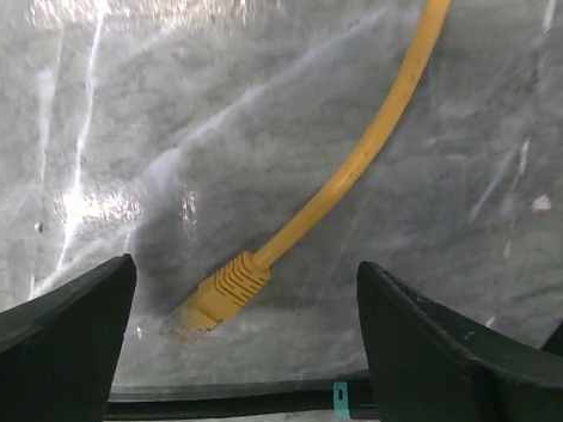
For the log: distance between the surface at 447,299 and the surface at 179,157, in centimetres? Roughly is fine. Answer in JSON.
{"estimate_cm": 10}
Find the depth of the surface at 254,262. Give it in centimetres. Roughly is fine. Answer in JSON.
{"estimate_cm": 15}
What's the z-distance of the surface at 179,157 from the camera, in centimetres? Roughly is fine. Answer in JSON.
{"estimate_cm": 15}
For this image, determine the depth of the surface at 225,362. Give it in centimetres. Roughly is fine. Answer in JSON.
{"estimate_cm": 17}
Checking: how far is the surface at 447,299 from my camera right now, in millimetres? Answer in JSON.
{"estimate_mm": 163}
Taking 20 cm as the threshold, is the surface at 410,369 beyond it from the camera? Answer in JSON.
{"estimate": false}
